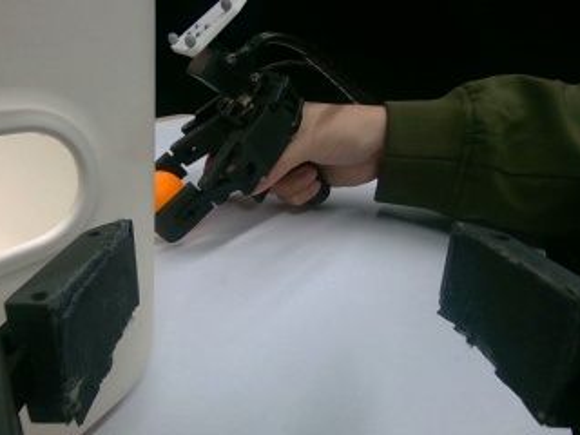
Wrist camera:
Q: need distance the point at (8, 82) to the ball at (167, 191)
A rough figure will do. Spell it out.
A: Twenty centimetres
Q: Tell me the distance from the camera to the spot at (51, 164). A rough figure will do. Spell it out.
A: Seventeen centimetres
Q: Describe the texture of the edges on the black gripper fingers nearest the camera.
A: Their edges look rough and ragged, as if worn or torn.
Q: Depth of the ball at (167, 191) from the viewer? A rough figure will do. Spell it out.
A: Twenty-seven centimetres
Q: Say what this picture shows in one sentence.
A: A person's hand holds a black gripper device gripping an orange round object, on a white surface beside a large white plastic object.
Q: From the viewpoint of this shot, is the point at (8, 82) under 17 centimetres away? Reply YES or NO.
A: YES
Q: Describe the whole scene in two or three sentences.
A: A hand in a dark green sleeve reaches in from the right, holding a black handheld gripper with an orange round object at its tips. A large white plastic object with a rounded opening stands on the left, on a white surface against a dark background. Two black gripper fingers show at the lower left and lower right.
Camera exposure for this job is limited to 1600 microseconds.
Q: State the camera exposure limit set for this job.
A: 1600 microseconds
